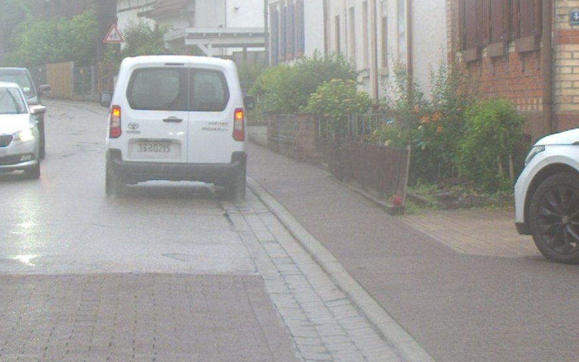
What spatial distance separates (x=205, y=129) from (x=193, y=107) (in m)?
0.30

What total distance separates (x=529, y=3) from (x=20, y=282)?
12.2m

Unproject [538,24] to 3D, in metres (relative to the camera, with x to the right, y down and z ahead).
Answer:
(2.99, -1.88, 26.61)

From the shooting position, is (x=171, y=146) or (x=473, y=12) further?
(x=473, y=12)

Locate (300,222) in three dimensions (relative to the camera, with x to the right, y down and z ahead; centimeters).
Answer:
(12, 43, 2327)

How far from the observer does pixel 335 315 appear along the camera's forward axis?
47.8 feet

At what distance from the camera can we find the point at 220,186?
2745 cm

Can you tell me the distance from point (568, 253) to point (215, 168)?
10.2m

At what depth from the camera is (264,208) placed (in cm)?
2647

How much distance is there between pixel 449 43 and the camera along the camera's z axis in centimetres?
3662

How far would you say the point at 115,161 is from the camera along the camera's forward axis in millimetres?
26664

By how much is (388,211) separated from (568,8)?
2.99 metres

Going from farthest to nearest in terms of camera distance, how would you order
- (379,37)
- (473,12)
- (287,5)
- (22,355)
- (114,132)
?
(287,5), (379,37), (473,12), (114,132), (22,355)

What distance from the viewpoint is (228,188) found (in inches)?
1091

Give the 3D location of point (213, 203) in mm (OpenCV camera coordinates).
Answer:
(-945, 280, 27424)

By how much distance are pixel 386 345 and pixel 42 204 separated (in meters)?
14.8

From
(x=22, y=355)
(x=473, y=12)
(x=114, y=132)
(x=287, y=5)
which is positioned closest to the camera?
(x=22, y=355)

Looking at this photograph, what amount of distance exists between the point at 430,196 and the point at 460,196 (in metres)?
0.61

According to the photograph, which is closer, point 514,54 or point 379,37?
point 514,54

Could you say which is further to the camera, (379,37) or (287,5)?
(287,5)

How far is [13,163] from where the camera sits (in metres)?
31.9

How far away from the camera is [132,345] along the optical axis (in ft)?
42.1

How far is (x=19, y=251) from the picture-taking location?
761 inches
